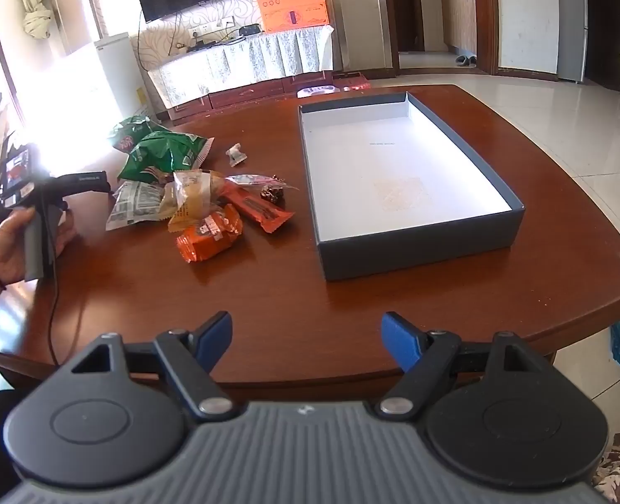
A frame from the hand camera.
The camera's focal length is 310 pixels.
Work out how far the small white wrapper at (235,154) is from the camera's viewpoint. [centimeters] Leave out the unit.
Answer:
41.7
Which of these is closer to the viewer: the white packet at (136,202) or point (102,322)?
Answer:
point (102,322)
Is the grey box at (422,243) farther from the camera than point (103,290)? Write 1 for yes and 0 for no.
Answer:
0
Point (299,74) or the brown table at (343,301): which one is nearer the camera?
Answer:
brown table at (343,301)
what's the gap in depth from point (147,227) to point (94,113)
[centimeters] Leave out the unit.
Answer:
120.2
